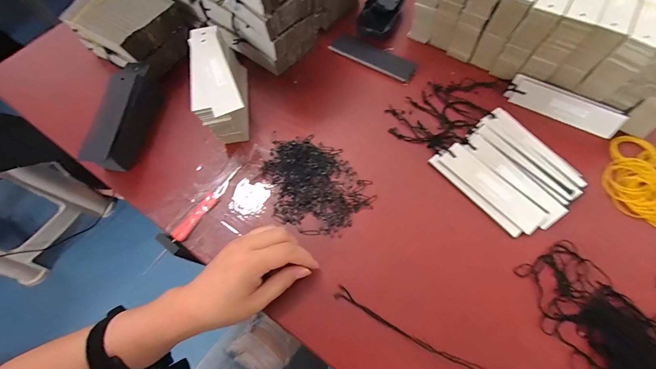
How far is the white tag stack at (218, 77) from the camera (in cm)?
38.8
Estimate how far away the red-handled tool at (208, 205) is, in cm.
37.3
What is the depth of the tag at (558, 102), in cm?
40.7
